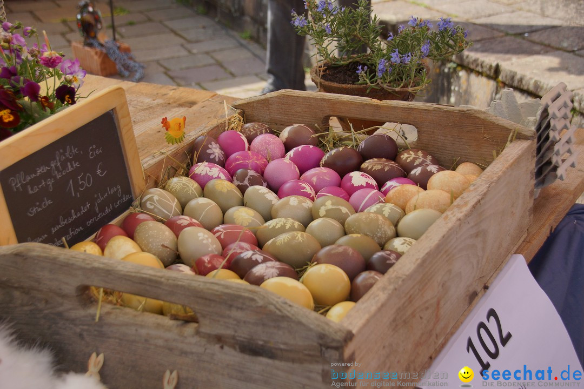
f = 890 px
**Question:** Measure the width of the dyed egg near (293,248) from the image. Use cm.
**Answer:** 3.7 cm

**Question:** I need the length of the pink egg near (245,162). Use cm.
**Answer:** 5.3 cm

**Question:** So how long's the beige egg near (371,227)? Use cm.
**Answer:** 5.4 cm

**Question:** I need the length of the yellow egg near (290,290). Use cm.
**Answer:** 4.9 cm

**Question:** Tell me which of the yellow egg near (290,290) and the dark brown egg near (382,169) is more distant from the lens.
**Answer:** The dark brown egg

